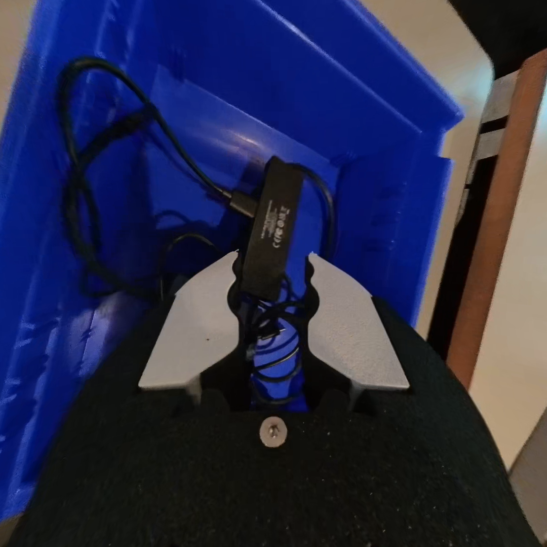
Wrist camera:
**Question:** What depth would a depth sensor at the camera report for pixel (300,49)?
**Answer:** That's 138 millimetres.

**Question:** Compared to pixel (82,22), how much farther from the lens is pixel (215,182)?
**Answer:** Looks like 107 millimetres.

**Question:** Please tell me the depth of pixel (144,428) as seen from the camera.
**Answer:** About 52 millimetres.

**Question:** Is it the case that pixel (219,272) is closer to the camera than pixel (516,307)? Write 1 for yes and 0 for no.
**Answer:** 1

**Question:** Estimate how far from the lens pixel (124,198) is.
**Answer:** Its depth is about 160 millimetres.

**Question:** Please estimate how far pixel (124,198) lies from pixel (516,307).
**Answer:** ~472 millimetres

